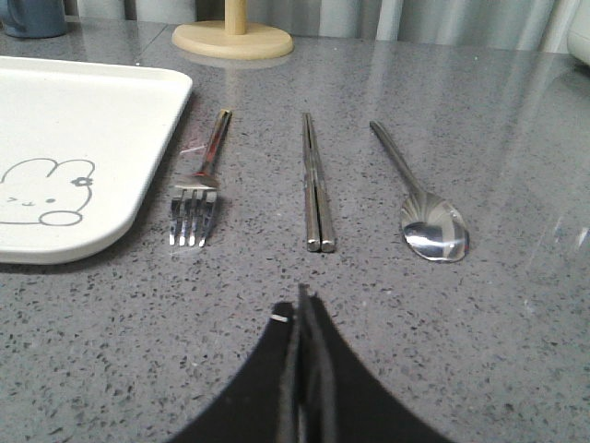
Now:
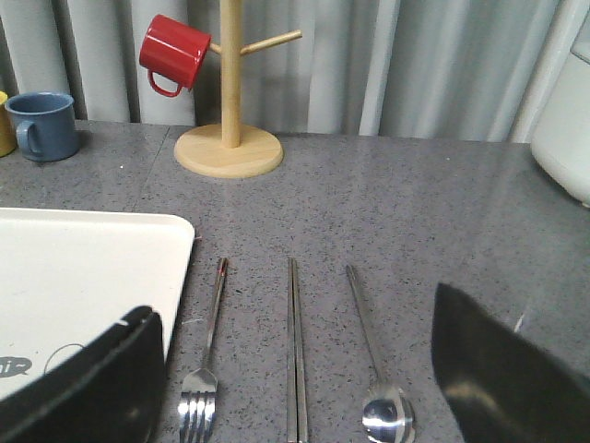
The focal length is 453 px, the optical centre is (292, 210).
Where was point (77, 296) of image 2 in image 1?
[52, 126]
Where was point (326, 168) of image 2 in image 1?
[342, 58]
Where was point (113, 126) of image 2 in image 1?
[106, 21]
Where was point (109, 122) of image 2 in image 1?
[101, 18]
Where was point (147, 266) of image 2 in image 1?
[136, 109]
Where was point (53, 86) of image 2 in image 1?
out of view
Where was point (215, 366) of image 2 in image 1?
[216, 182]
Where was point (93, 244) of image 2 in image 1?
[75, 91]
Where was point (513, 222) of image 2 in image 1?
[557, 101]
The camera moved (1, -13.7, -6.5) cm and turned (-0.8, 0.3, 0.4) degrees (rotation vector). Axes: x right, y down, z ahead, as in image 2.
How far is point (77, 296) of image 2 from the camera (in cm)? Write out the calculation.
In image 1: (52, 126)
Lens distortion: small
With the camera's turn undone = (52, 126) rotated by (0.8, -0.3, -0.4) degrees = (48, 121)
Disparity in y = 121 - 296 = -175 px
Pixels from centre = 121 - 210 = -89 px
Depth = (focal length · move down - pixels from centre · move ahead) / disparity = (453 · (-13.7) - (-89) · (-6.5)) / (-175) = (-6206.1 - 578.5) / (-175) = -6784.6 / (-175) = 38.8 cm
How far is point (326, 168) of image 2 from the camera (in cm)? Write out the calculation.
In image 1: (342, 58)
Lens distortion: small
With the camera's turn undone = (342, 58) rotated by (0.8, -0.3, -0.4) degrees = (339, 51)
Disparity in y = 51 - 168 = -117 px
Pixels from centre = 51 - 210 = -159 px
Depth = (focal length · move down - pixels from centre · move ahead) / disparity = (453 · (-13.7) - (-159) · (-6.5)) / (-117) = (-6206.1 - 1033.5) / (-117) = -7239.6 / (-117) = 61.9 cm
